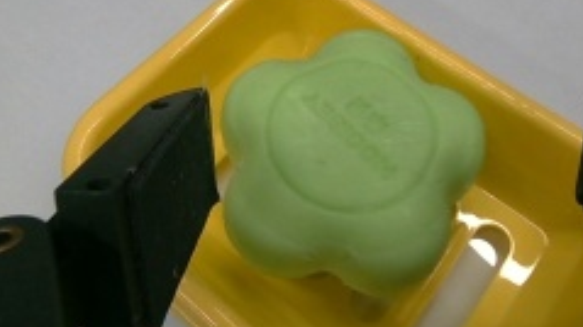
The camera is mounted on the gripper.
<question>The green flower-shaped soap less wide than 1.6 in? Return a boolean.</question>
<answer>False</answer>
